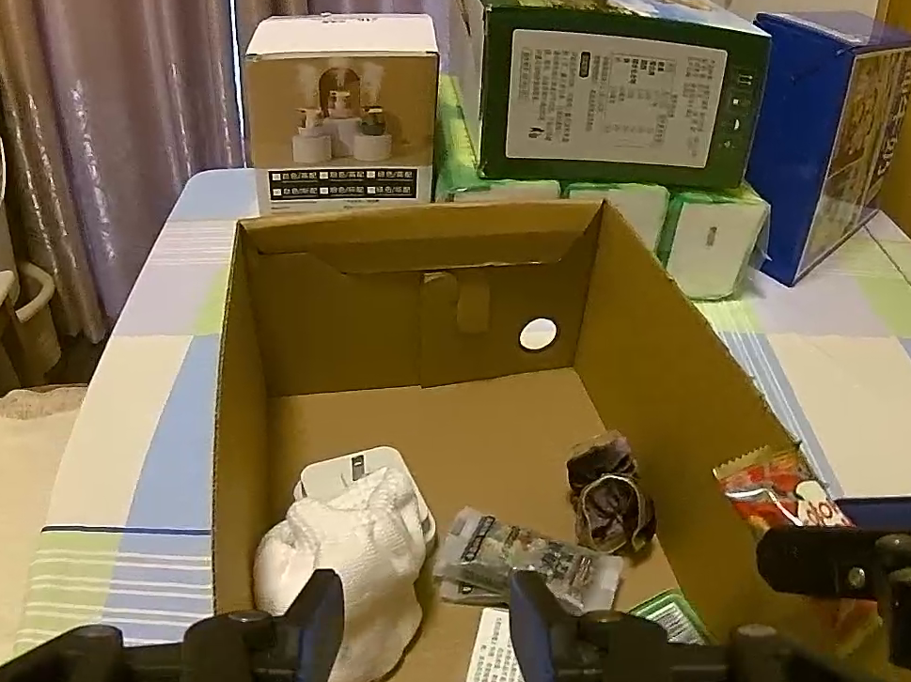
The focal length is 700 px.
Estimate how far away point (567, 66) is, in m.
0.410
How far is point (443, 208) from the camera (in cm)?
37.0
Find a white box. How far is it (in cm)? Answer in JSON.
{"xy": [341, 101], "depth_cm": 45.0}
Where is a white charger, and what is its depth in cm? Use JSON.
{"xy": [355, 468], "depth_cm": 34.8}
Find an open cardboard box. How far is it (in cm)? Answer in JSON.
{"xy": [412, 224], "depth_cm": 37.2}
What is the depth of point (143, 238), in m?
1.538
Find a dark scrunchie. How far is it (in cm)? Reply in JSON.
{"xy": [609, 496], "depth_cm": 33.9}
